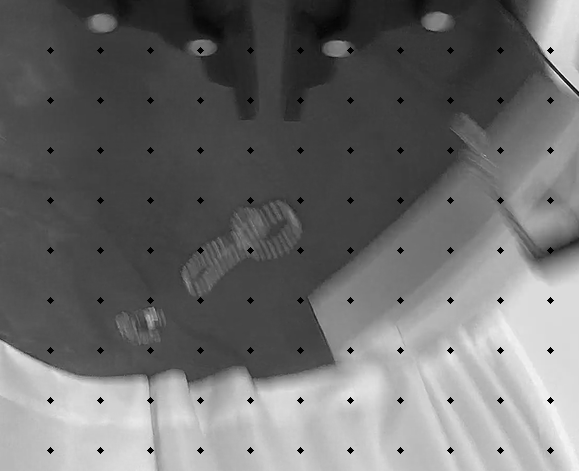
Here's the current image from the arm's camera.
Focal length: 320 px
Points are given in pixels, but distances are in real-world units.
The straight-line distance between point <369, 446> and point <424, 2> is 76.6 centimetres.
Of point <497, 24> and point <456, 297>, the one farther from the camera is point <456, 297>.
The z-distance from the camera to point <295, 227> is 35.8 centimetres.
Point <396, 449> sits 60.0 centimetres from the camera.
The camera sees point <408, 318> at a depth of 65.6 centimetres.
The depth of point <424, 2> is 6.0 centimetres.
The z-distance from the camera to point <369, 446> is 59.3 centimetres.
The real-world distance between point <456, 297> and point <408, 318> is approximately 11.5 centimetres.
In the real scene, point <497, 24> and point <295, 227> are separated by 34.4 centimetres, point to point.
